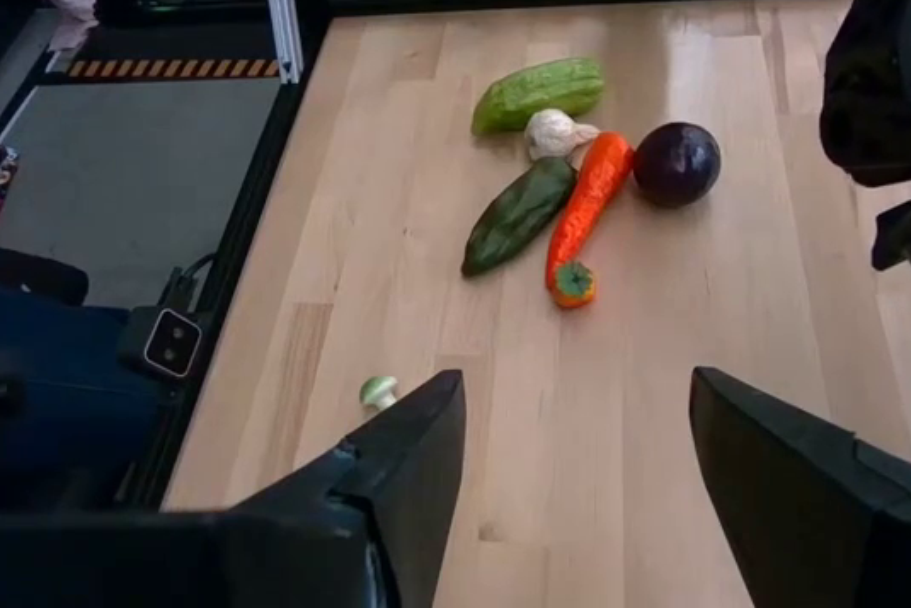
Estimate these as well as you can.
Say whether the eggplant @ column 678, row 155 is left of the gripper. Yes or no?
No.
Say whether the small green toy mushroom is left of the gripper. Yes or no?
Yes.
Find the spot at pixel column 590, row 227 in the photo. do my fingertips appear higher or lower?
Lower.
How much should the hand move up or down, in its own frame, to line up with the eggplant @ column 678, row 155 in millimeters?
11 mm up.
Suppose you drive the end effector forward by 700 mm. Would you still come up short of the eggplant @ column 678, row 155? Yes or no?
No.
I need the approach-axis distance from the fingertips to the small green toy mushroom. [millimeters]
257 mm.
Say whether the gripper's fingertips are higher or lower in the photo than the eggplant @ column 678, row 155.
Lower.
